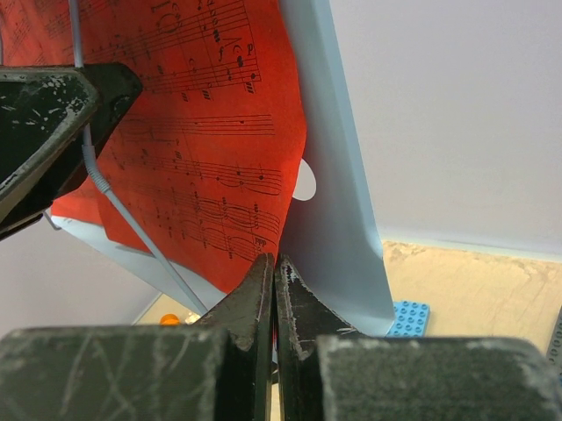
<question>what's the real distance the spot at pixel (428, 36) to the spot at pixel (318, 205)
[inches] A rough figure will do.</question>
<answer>22</answer>
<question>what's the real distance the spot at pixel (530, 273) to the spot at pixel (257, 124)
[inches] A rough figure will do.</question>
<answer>28</answer>
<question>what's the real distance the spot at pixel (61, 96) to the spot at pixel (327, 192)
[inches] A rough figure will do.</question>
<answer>4</answer>
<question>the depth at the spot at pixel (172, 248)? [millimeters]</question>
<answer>213</answer>
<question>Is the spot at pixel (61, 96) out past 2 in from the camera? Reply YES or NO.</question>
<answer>YES</answer>
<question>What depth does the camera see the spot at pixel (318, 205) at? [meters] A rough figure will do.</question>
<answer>0.13</answer>
